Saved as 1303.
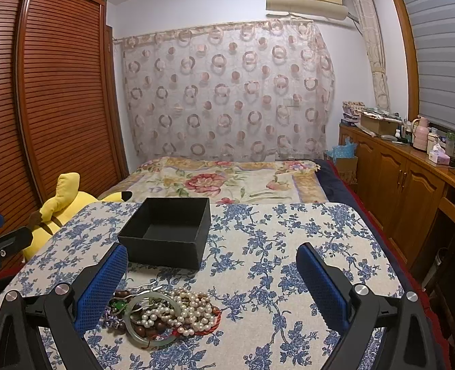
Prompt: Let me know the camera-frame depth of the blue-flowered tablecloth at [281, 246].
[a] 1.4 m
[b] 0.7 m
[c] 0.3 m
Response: c

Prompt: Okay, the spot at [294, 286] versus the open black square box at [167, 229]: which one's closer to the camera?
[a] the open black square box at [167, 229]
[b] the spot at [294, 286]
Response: b

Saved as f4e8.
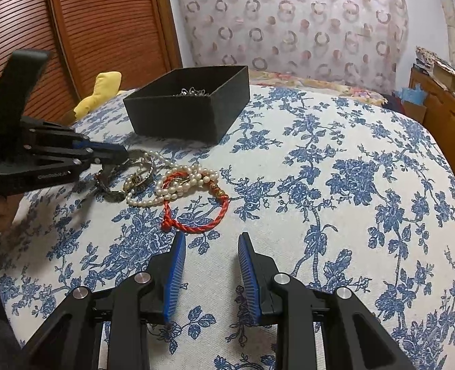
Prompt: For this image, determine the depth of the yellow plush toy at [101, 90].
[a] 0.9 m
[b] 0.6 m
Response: b

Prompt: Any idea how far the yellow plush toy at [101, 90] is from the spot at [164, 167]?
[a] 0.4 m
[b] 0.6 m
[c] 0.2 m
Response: b

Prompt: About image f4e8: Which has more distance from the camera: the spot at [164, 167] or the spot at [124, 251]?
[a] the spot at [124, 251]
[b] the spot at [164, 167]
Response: b

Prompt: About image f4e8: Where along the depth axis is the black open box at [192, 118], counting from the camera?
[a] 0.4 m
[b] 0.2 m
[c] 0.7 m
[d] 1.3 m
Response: b

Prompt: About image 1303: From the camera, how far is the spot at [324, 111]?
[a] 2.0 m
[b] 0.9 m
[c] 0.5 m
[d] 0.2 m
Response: a

